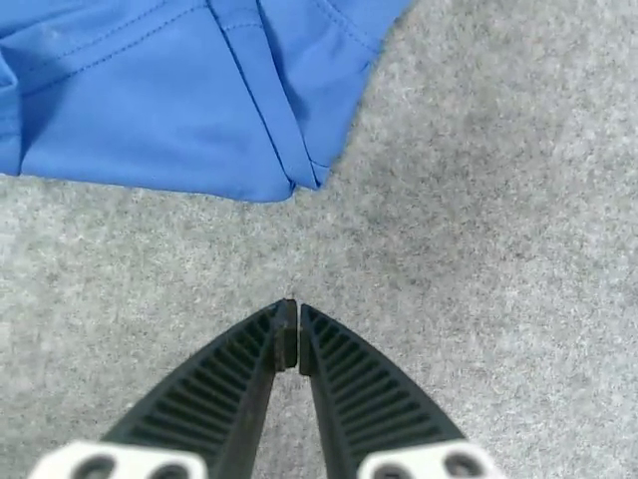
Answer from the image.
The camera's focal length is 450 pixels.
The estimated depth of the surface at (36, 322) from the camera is 18.8 centimetres.
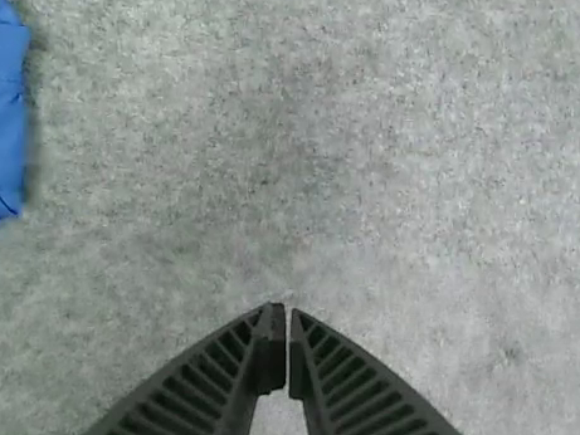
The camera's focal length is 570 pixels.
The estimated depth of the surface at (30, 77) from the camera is 27.6 centimetres.
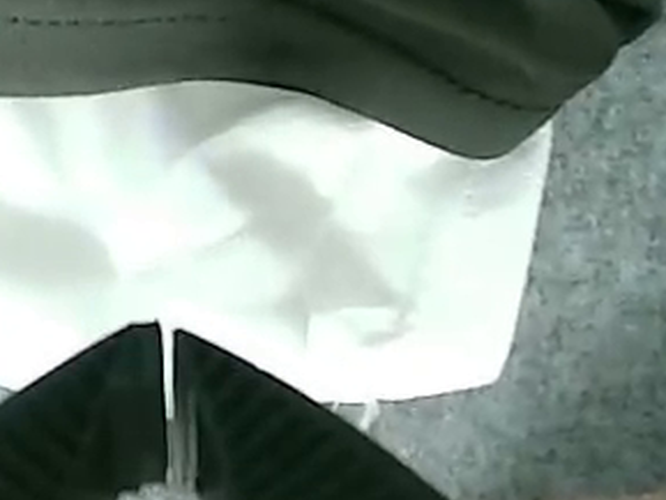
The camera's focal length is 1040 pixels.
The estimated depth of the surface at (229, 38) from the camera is 15.1 centimetres.
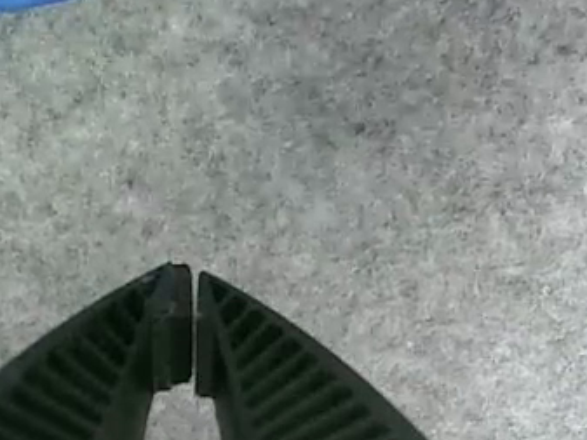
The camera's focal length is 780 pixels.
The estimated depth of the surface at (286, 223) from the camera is 19.7 centimetres.
